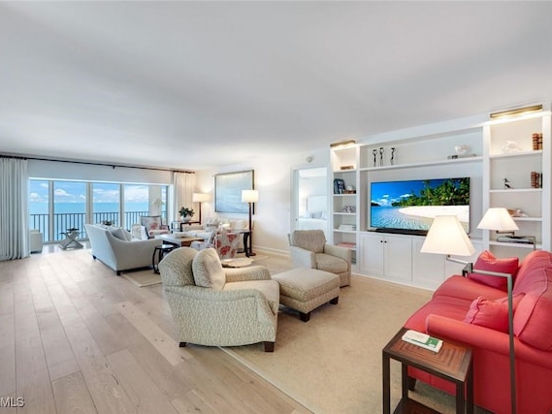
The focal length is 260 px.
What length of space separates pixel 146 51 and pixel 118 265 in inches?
148

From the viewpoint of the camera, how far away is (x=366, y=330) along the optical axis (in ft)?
8.74

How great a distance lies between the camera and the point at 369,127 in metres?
3.98

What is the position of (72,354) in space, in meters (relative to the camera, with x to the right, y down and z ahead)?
(-1.73, 1.25, 2.17)

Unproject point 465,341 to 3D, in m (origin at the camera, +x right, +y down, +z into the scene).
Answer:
(1.06, 0.76, 1.51)

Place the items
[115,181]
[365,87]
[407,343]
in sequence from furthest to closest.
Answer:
[115,181] → [365,87] → [407,343]

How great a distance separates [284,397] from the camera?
68.9 inches

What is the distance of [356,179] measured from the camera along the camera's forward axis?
4725mm

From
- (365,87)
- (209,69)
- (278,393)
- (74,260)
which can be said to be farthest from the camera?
(74,260)

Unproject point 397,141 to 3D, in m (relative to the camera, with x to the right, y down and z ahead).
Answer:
(1.93, -1.06, 4.25)

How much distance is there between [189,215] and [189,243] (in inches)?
107

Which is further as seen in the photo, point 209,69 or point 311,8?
point 209,69

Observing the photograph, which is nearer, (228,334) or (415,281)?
(228,334)

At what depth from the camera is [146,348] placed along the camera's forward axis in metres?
2.26

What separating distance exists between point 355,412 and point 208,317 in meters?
1.28

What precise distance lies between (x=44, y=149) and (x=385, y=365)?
6940 millimetres

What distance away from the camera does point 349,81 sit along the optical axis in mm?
2453

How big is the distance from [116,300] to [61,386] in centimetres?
166

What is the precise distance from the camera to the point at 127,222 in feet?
27.6

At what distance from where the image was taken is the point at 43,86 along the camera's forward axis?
7.93 ft

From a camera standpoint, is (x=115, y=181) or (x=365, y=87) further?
(x=115, y=181)

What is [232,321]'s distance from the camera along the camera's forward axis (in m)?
2.24

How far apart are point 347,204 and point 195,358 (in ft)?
12.5
